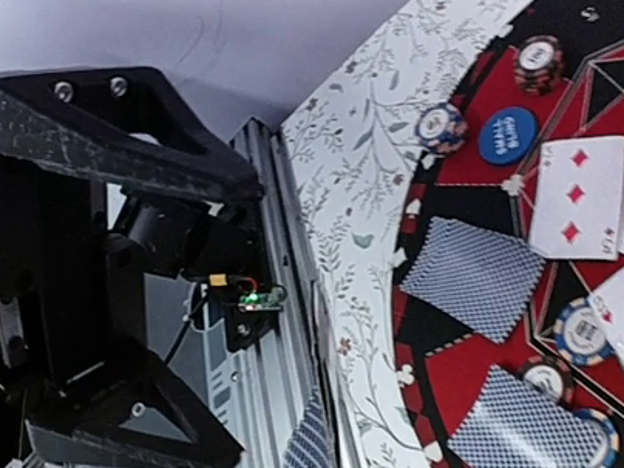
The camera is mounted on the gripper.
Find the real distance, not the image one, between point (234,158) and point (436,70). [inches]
Looks like 14.6 in.
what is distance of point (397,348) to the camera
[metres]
It's 0.368 m away.
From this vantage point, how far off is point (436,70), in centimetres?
Its depth is about 45.6 cm.
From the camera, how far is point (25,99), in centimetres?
12.2 cm.
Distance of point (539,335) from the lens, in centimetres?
Roughly 29.0 cm from the viewpoint.
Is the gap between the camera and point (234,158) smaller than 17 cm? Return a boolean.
True
